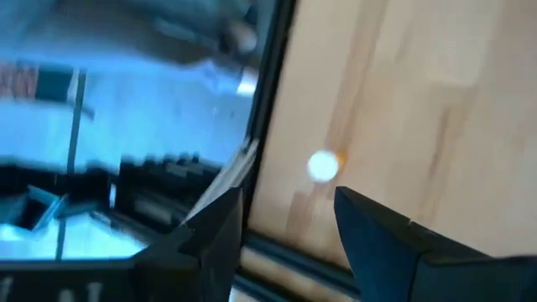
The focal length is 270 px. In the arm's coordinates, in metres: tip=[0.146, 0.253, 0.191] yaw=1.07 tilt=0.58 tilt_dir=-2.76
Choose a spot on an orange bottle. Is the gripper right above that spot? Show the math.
Orange bottle: at (323, 164)
Spot straight below the gripper: (362, 165)
Error right in the image ≈ -0.025 m
Error up in the image ≈ 0.004 m
Image right, in the arm's axes = (cos(yaw), sin(yaw)) = (cos(1.07), sin(1.07)) = (0.480, 0.877)
Image up, in the arm's axes = (-sin(yaw), cos(yaw)) = (-0.877, 0.480)
Move = error right × image right + error up × image up = -0.025 × (0.480, 0.877) + 0.004 × (-0.877, 0.480) = (-0.016, -0.020) m
New position = tip + move = (0.146, 0.253) + (-0.016, -0.020) = (0.130, 0.233) m
Length of the move = √((-0.016)² + (-0.020)²) = 0.026 m
Lined up (within 0.02 m)? 0.026 ≥ 0.02, so no
